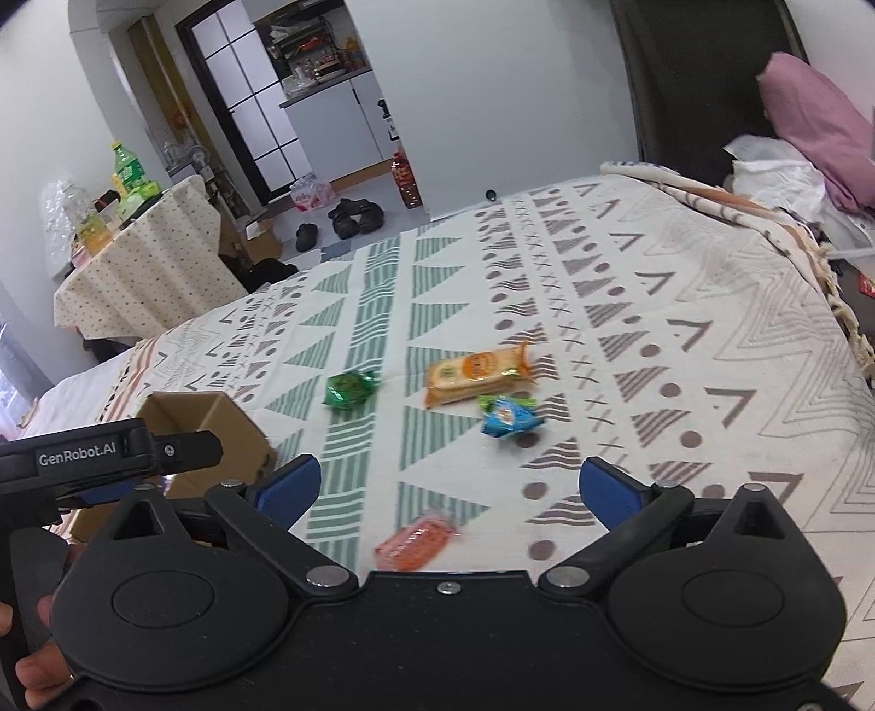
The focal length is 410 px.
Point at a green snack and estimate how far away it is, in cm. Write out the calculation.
Location: (348, 388)
Endpoints: (350, 371), (350, 408)
Size in pixels = 408 − 371 = 37 px
Real size ≈ 3.6 cm
Distance from the camera = focal length × real size ÷ size in pixels = 410 × 3.6 ÷ 37 = 39.9 cm
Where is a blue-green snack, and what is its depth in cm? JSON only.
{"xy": [508, 418], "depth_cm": 29.6}
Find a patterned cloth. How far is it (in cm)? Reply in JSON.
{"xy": [159, 275], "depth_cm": 83.3}
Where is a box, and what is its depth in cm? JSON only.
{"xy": [168, 413], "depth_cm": 37.9}
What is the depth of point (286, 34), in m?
2.060
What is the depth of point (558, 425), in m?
0.307
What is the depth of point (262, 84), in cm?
238.2
